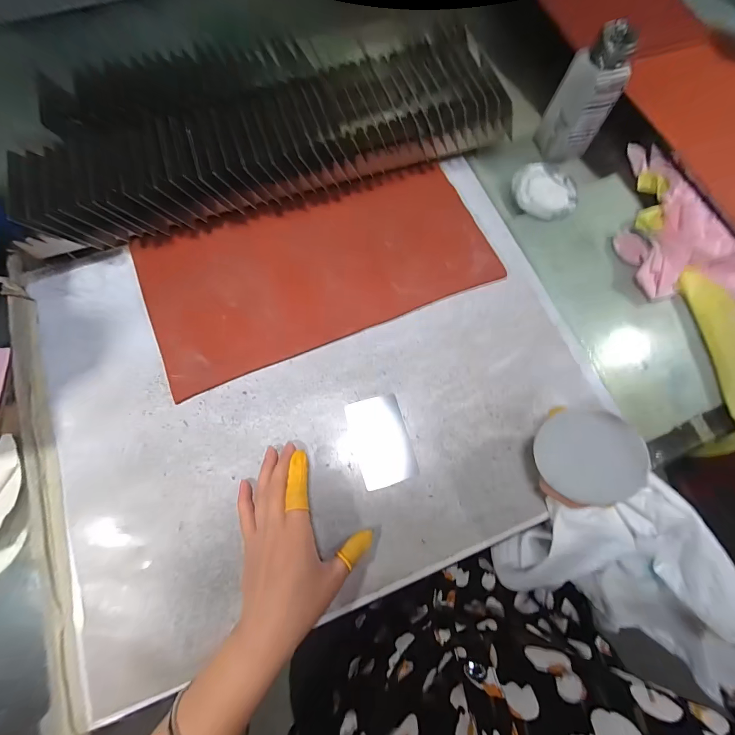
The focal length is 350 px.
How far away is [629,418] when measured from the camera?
1.198 feet

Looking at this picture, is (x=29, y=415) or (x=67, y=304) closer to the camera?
(x=29, y=415)

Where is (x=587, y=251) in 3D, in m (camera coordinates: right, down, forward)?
(0.264, -0.139, 0.419)

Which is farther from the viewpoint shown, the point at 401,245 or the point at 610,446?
the point at 401,245

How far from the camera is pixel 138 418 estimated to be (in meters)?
0.35

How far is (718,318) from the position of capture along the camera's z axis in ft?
1.26

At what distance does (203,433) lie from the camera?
13.74 inches

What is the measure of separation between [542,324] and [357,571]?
320 millimetres

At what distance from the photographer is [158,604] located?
0.998 ft

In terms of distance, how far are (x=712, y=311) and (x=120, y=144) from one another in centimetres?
64.4

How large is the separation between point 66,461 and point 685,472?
1372 mm

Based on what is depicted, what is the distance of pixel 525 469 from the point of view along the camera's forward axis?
341 millimetres

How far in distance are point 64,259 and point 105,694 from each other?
1.426 feet

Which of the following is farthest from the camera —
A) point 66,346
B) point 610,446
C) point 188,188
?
point 66,346

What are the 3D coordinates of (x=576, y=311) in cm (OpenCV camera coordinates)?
(24.4, -6.5, 40.6)

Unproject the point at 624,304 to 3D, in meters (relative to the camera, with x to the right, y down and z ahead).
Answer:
(0.299, -0.074, 0.407)

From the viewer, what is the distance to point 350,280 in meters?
0.40

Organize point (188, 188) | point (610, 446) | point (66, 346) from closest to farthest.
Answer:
point (610, 446) → point (188, 188) → point (66, 346)

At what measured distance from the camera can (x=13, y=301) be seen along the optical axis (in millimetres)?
391

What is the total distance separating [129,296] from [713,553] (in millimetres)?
568

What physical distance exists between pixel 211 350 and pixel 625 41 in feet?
1.76

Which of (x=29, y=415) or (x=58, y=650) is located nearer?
(x=58, y=650)

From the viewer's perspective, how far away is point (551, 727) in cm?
18.7
